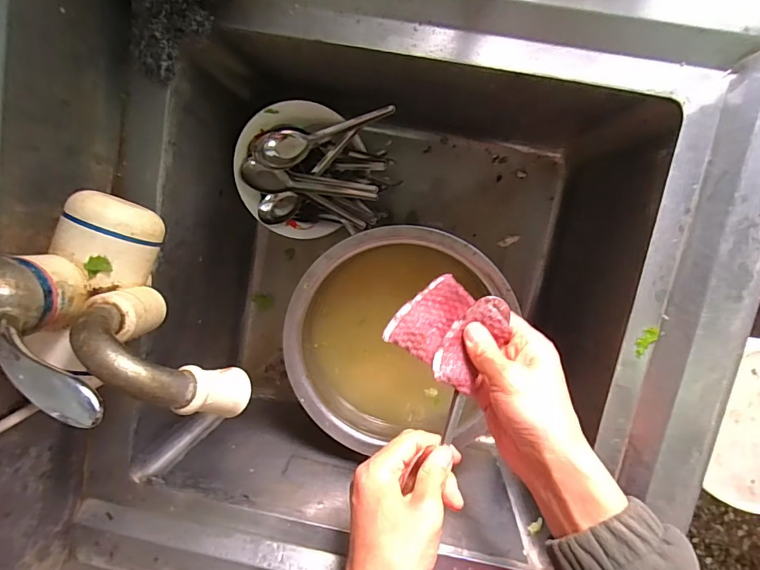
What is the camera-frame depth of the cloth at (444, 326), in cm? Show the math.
Edge pixels: (385, 327), (473, 390)
True size across the line of sight ≈ 9.8 cm
Size in the image = sqrt((473 - 385)^2 + (390 - 327)^2) = 108 px
Focal length ≈ 430 px
Distance from the camera = focal length * true size / size in the image = 430 * 9.8 / 108 = 39.0 cm
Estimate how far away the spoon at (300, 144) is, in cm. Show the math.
Edge pixels: (252, 144), (394, 112)
True size across the line of sight ≈ 16.4 cm
Size in the image = sqrt((394 - 252)^2 + (144 - 112)^2) = 146 px
Distance from the camera = focal length * true size / size in the image = 430 * 16.4 / 146 = 48.3 cm
